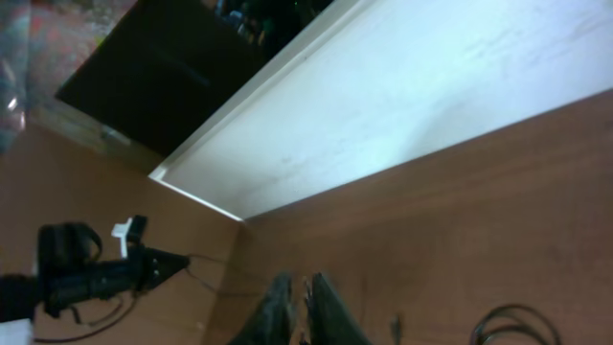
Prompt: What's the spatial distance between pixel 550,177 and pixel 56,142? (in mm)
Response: 1284 millimeters

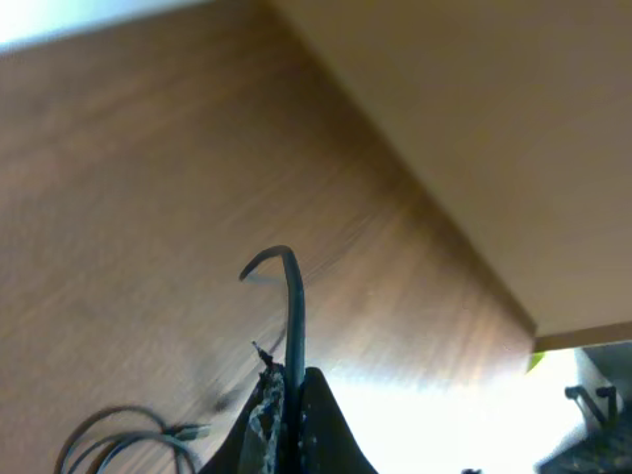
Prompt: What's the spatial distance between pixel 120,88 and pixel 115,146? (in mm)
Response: 83 millimeters

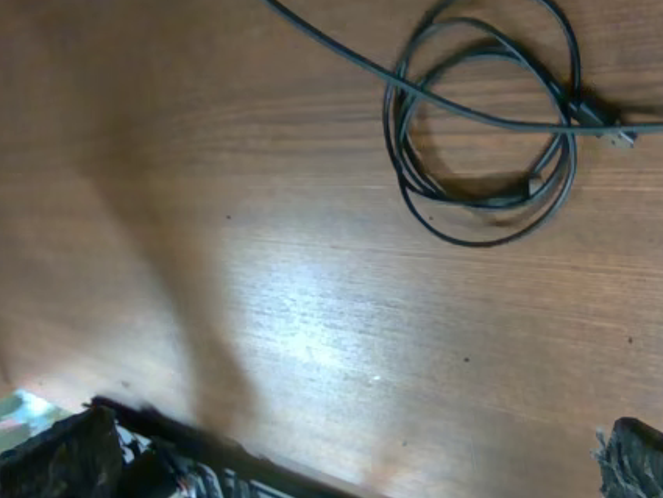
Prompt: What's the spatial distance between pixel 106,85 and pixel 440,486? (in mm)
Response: 442 millimeters

